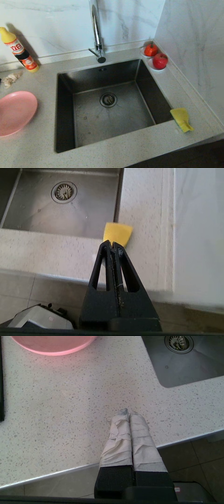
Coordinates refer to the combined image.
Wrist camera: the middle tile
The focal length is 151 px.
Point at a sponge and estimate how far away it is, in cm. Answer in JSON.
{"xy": [118, 231], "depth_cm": 35.1}
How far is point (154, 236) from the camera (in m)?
0.35
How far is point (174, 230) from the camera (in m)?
0.33
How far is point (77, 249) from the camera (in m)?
0.36
